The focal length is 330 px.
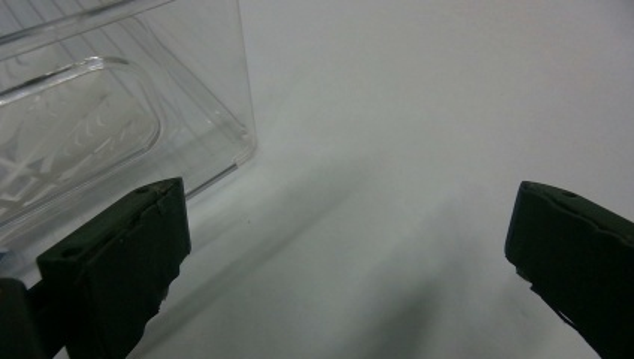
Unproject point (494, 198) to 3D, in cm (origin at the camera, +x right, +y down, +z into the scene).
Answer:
(7.6, 0.8, 13.9)

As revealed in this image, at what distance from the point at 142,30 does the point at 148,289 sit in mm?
166

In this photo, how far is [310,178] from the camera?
0.454ft

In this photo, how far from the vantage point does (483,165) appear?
148 millimetres

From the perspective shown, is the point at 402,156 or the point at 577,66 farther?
the point at 577,66

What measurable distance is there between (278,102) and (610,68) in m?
0.20

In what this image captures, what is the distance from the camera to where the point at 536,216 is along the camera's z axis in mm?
78

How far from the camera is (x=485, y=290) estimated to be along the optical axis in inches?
4.68

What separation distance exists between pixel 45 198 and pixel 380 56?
0.17 m

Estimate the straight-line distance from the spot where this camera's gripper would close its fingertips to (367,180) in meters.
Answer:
0.03

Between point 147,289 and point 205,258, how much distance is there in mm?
49

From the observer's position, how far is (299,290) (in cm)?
11.5

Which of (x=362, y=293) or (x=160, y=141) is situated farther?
(x=160, y=141)

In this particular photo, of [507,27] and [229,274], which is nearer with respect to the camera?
[229,274]

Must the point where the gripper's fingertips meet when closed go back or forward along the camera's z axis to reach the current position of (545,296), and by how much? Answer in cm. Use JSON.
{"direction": "back", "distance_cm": 3.7}

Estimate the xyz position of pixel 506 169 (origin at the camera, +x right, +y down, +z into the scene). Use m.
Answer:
(0.086, -0.005, 0.148)

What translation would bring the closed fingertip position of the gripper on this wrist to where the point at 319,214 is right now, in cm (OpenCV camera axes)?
(-0.9, 0.6, 1.7)

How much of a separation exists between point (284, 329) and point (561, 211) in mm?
86

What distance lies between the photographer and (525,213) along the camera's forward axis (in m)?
0.08

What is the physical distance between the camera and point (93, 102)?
5.99 inches

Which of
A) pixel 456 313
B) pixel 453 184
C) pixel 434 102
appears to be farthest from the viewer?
pixel 434 102

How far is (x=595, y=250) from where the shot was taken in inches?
2.53

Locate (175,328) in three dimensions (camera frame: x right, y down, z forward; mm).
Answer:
(-47, 49, 106)

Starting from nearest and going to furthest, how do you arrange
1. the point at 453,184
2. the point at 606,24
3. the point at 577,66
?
1. the point at 453,184
2. the point at 577,66
3. the point at 606,24

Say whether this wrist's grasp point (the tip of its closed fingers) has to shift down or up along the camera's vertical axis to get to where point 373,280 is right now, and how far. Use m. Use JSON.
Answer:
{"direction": "down", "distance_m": 0.029}

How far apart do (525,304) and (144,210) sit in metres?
0.13

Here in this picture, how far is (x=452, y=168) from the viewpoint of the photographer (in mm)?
146
